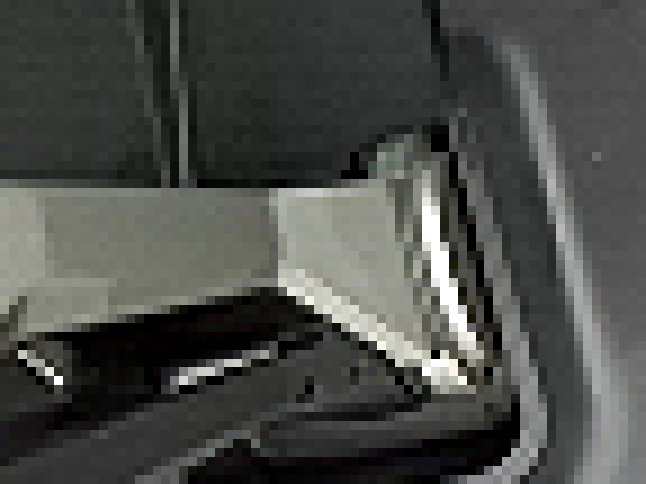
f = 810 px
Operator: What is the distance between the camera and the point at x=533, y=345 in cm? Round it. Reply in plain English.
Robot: The camera is 37 centimetres from the point at x=533, y=345.
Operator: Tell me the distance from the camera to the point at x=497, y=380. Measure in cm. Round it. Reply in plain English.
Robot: Roughly 37 centimetres.
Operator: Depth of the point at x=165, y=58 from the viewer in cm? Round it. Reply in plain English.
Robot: Around 53 centimetres.
